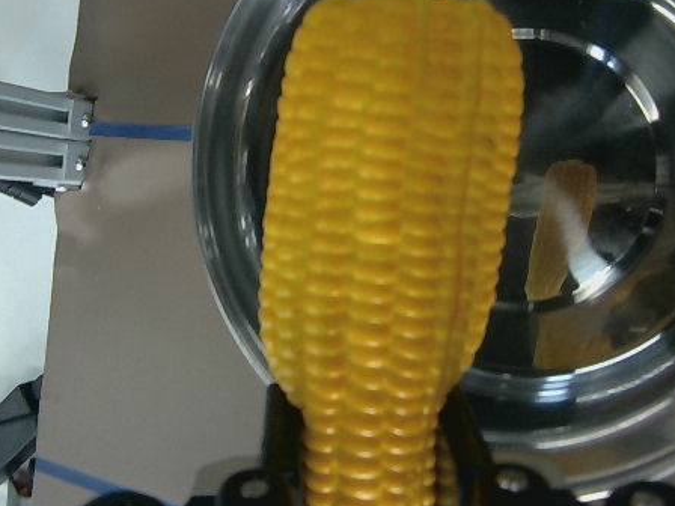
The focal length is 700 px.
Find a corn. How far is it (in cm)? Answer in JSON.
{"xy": [403, 249], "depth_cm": 12.5}
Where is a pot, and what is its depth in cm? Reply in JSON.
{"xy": [663, 8], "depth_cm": 28.4}
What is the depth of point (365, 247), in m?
0.126
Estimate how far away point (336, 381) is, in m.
0.128
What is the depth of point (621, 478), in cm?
21.7
